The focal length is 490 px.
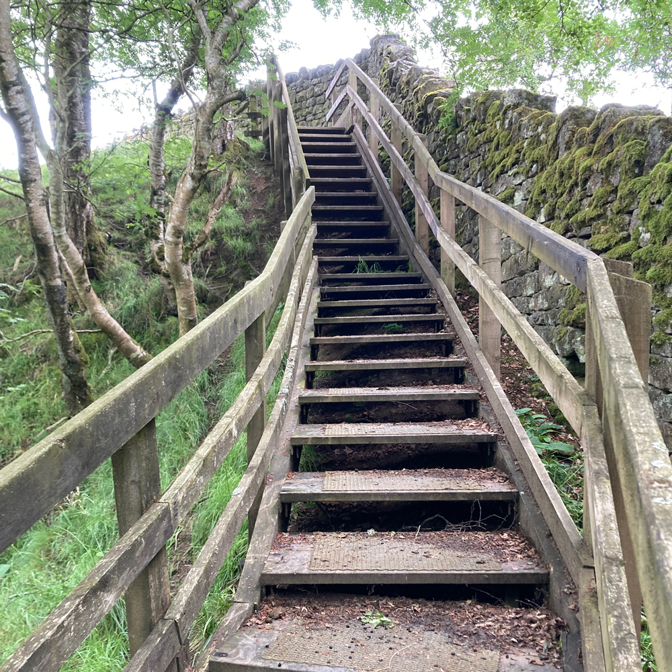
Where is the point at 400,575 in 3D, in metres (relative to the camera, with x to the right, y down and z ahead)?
(0.24, 0.88, 1.80)

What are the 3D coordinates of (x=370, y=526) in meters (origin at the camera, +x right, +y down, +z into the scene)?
(0.17, 0.96, 2.47)

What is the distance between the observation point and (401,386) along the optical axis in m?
3.38

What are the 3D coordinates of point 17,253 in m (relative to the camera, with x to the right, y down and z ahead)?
(-4.42, -1.15, 6.78)

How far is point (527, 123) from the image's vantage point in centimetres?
383

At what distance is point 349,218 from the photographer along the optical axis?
20.5 ft

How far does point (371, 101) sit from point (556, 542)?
631cm

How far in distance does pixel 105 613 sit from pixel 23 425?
4540 millimetres

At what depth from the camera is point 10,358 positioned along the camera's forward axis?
5.40 metres

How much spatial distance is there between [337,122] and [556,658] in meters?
9.93

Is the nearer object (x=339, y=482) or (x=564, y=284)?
(x=339, y=482)

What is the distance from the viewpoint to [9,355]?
17.9 ft

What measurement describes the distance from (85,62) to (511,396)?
4.93 meters

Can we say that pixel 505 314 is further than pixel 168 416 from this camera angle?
No

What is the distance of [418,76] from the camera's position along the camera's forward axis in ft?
21.4

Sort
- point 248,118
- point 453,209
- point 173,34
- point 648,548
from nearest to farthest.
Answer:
point 648,548 < point 453,209 < point 173,34 < point 248,118

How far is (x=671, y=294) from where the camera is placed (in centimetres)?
238

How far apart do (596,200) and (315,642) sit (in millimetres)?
2823

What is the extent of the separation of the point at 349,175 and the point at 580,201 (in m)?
4.60

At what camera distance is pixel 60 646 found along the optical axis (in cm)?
88

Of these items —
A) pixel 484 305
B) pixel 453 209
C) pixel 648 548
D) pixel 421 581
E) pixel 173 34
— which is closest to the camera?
pixel 648 548

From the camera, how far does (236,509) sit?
1.71m

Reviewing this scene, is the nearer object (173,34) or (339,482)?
(339,482)
